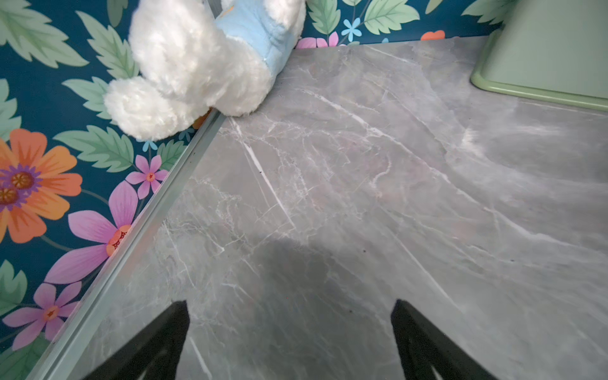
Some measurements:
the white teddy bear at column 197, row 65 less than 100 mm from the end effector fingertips no
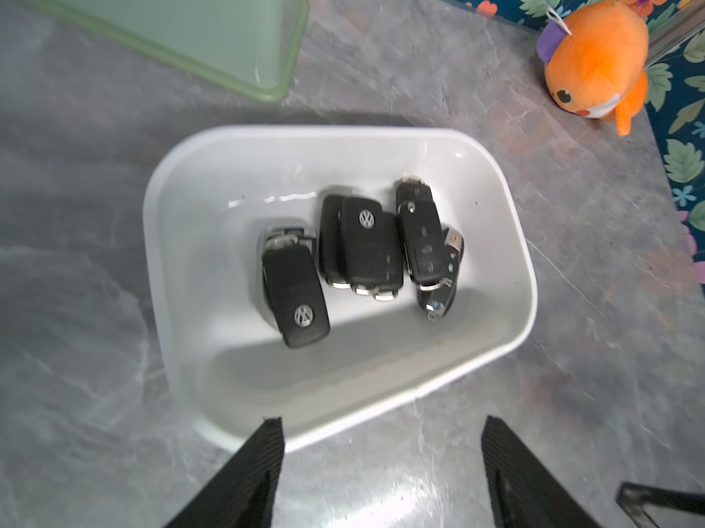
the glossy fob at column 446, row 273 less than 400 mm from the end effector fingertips yes
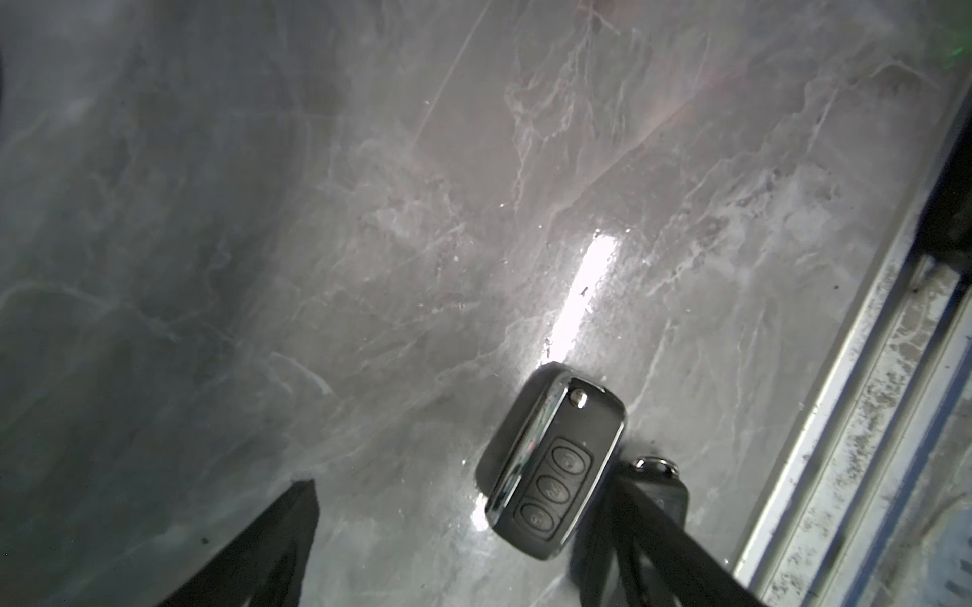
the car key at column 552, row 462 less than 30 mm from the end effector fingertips no
